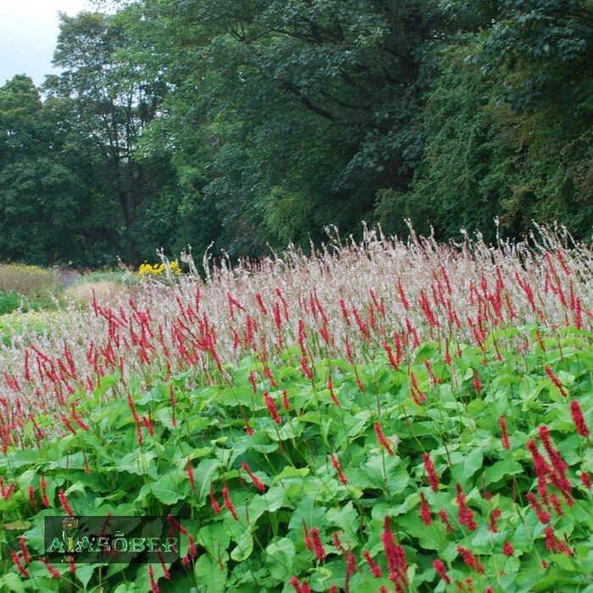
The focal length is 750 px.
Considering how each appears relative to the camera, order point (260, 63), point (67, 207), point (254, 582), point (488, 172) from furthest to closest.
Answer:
1. point (67, 207)
2. point (260, 63)
3. point (488, 172)
4. point (254, 582)

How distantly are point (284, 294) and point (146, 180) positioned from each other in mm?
37621

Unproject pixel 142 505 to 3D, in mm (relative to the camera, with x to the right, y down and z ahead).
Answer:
(-591, 803, 2893)

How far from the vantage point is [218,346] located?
4.48 m

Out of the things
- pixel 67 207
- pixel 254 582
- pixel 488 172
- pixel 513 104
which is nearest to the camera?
pixel 254 582

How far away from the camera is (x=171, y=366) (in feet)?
15.3

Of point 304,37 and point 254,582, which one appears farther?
point 304,37

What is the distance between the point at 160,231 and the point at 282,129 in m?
19.9

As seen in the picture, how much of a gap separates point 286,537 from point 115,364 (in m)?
2.22

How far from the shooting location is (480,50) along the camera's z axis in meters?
12.1

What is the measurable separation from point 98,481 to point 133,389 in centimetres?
81

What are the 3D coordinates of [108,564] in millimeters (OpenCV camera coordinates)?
(-701, 997, 2797)

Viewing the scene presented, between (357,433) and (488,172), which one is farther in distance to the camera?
(488,172)

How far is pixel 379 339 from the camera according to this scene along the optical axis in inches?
185

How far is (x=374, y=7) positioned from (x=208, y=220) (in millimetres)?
16487

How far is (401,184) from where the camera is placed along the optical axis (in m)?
18.9

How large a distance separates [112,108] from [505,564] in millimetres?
41419

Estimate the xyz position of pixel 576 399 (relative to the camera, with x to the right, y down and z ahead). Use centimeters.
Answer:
(108, 40, 289)

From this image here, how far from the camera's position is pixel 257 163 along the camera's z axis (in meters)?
21.2

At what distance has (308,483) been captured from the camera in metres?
2.68

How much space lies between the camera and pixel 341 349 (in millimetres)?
4215

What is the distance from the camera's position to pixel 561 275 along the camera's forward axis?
447cm

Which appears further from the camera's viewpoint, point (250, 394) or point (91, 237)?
point (91, 237)
